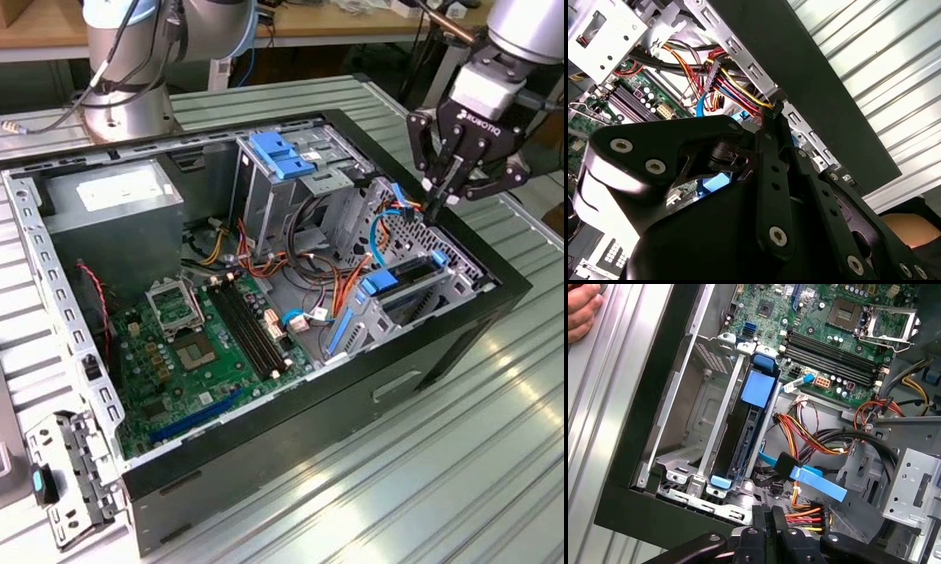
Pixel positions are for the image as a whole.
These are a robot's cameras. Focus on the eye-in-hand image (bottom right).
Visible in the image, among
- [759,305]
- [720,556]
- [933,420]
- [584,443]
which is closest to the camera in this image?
[720,556]

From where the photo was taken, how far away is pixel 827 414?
13.37 inches

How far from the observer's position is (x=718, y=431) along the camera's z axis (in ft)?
0.635

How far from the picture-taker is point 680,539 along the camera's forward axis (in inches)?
6.93

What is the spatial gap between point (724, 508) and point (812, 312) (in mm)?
291

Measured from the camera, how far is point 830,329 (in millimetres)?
328

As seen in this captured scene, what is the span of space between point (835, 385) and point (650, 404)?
25.2cm

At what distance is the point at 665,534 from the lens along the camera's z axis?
0.176 meters

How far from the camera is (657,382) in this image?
17.3 cm

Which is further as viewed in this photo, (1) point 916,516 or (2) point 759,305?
(2) point 759,305

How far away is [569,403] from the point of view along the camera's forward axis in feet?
1.130

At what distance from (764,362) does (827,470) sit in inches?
8.66

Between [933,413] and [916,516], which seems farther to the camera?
[933,413]

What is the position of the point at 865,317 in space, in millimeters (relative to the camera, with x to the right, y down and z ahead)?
(158, -155, 326)

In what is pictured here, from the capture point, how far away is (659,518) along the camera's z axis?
0.176m

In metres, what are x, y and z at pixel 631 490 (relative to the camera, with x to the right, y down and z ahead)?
(-0.094, 0.049, 0.175)

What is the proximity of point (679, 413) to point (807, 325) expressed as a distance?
0.217 meters
